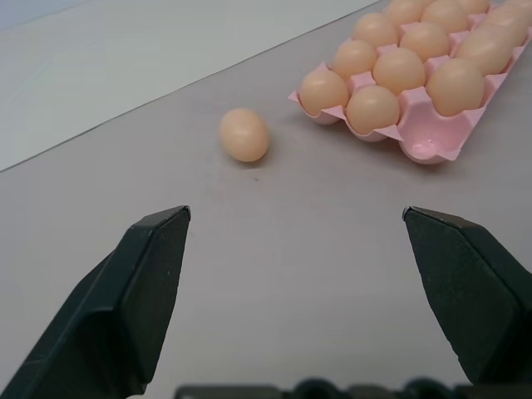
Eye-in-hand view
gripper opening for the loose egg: 3.9 centimetres
